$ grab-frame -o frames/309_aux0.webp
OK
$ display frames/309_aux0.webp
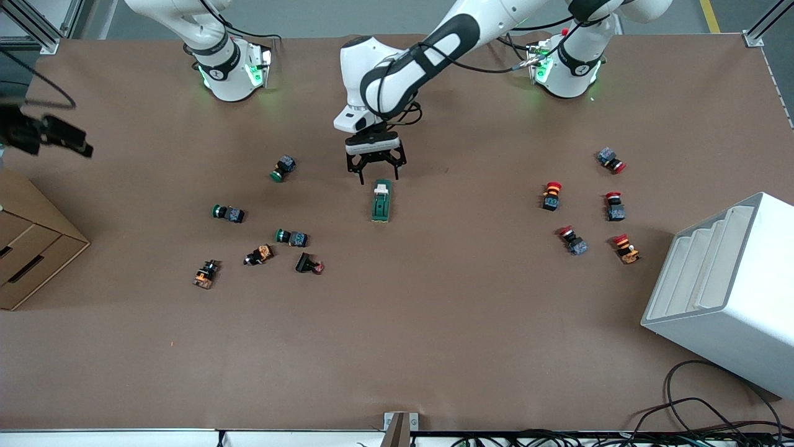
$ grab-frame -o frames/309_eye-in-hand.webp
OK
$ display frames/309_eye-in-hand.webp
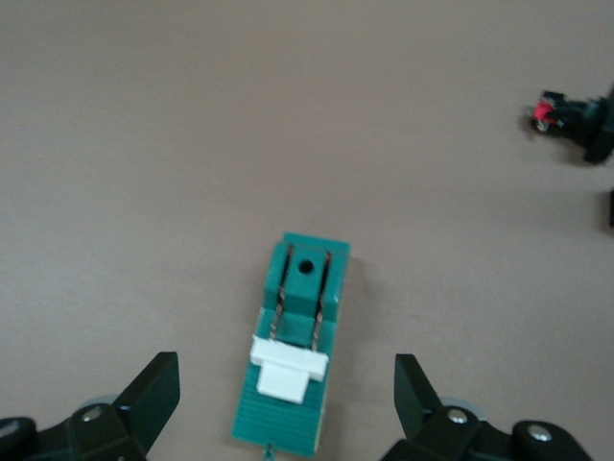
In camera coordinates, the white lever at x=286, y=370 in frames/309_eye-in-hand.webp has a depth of 0.184 meters.
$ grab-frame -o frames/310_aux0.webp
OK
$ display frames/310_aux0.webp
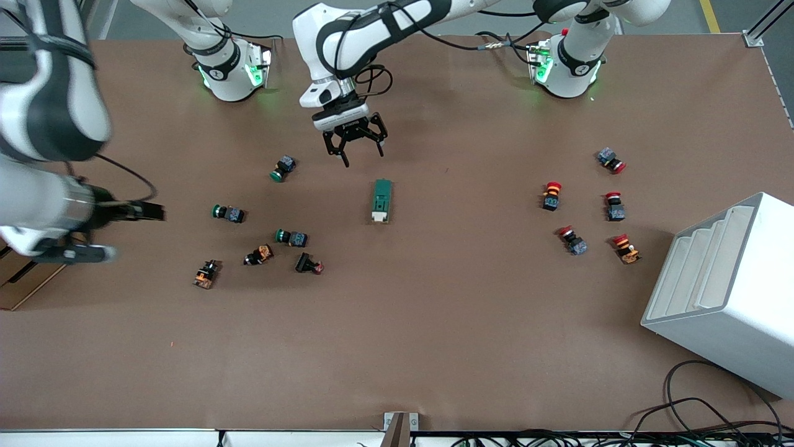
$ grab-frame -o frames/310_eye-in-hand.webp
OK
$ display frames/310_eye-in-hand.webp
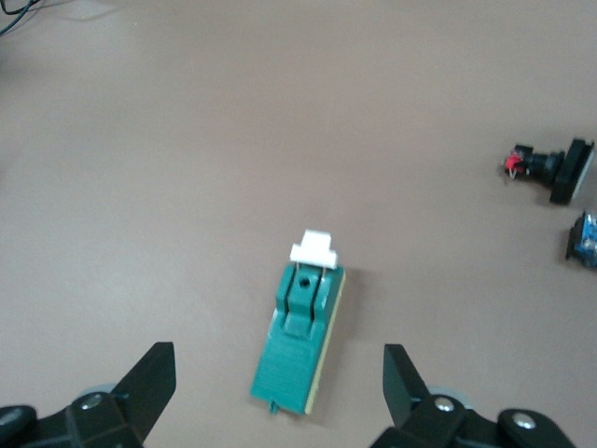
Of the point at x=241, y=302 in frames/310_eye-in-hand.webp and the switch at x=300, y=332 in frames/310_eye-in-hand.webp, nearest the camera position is the switch at x=300, y=332 in frames/310_eye-in-hand.webp.
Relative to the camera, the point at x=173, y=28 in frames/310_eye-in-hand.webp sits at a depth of 0.591 meters.
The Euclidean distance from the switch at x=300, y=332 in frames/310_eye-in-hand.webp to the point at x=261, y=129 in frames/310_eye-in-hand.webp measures 0.262 meters.
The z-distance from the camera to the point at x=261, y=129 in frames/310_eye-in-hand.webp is 0.443 meters.
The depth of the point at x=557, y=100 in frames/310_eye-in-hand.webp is 0.376 meters.
